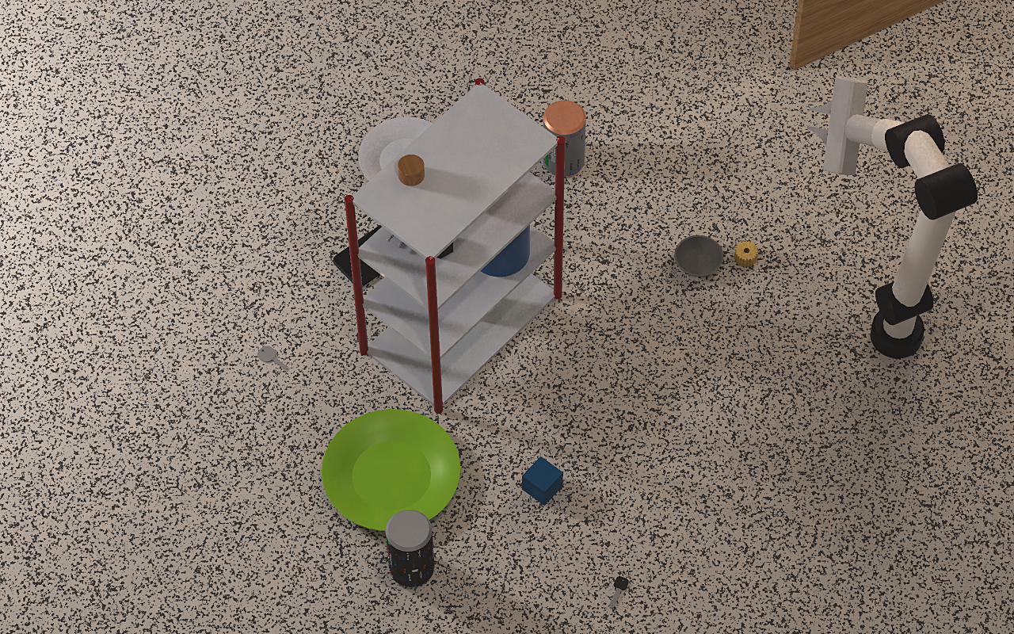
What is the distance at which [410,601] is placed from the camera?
153.66 inches

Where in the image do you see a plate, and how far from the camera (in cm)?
(390, 467), 401.5 cm

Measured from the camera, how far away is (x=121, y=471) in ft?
13.18

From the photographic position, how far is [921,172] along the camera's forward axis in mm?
3791

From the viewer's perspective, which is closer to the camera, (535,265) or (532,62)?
(535,265)

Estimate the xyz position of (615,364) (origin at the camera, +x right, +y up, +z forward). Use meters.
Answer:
(0.165, -0.073, 4.110)

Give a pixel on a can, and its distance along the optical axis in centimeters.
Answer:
(409, 548), 381.2 centimeters

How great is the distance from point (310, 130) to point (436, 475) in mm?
668

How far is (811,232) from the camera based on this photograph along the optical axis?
4.24 m

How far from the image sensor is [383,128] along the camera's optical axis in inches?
170.42

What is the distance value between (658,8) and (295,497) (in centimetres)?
107.0

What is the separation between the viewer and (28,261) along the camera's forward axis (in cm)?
421.7

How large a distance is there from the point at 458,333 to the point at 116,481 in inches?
21.73

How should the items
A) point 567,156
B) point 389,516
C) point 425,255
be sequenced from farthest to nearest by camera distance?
point 567,156, point 389,516, point 425,255

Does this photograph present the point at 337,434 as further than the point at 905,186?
No

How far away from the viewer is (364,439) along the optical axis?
158.83 inches

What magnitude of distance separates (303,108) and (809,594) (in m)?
1.16

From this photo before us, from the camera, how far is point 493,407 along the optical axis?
4.07m

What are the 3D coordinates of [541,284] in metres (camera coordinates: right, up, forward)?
(0.053, 0.049, 4.179)
